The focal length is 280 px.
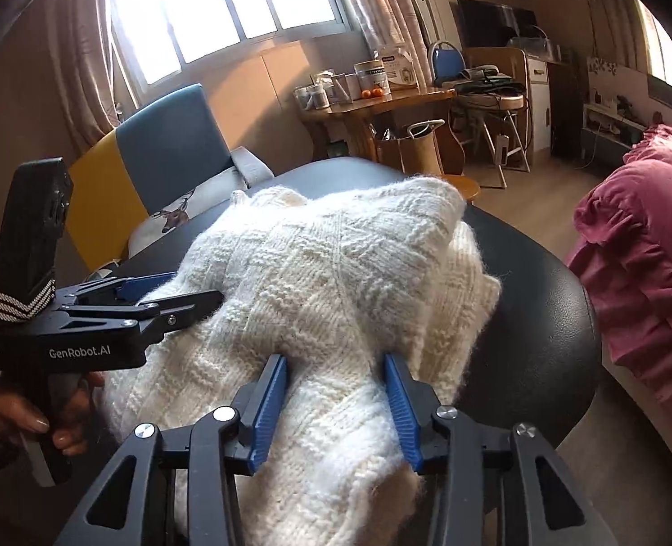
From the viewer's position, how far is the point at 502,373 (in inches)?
4.85

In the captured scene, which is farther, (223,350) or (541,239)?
(541,239)

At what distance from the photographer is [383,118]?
3.089 ft

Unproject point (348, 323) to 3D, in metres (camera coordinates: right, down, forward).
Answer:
(0.005, 0.022, 0.119)

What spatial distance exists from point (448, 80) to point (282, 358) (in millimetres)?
1556

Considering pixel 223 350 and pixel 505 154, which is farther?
pixel 505 154

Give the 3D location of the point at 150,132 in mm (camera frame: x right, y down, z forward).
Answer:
(-683, -530, 758)

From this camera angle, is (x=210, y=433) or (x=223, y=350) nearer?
(x=210, y=433)

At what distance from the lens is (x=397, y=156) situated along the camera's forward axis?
3.084ft

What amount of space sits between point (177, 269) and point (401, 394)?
1.093 ft

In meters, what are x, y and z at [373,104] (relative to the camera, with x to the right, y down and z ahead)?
(0.123, -0.564, 0.797)

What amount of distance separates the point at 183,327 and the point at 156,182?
0.966 metres

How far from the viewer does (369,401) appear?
10.0cm

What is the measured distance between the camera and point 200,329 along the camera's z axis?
14.3 centimetres

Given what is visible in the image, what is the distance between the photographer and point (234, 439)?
0.217 feet

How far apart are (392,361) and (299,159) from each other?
1.325 meters

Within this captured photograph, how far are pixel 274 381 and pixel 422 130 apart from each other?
3.623ft

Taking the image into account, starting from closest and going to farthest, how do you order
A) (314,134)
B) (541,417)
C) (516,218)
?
(541,417) → (516,218) → (314,134)

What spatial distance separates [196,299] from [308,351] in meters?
0.076

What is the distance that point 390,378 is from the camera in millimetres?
100

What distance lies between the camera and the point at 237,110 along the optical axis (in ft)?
3.500

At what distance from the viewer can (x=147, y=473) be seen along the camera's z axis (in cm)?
4.2

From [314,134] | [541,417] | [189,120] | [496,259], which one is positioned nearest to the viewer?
[541,417]
